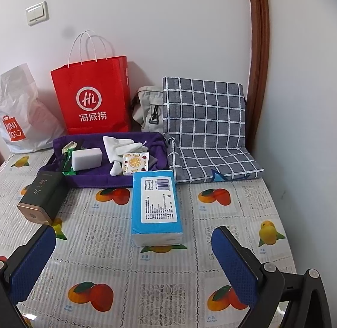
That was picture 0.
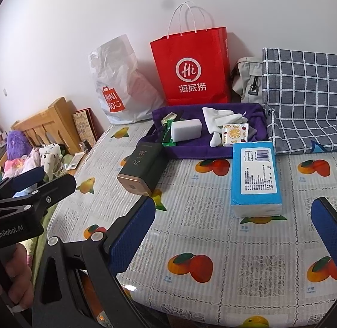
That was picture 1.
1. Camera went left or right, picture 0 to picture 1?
Left.
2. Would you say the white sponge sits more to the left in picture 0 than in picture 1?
Yes.
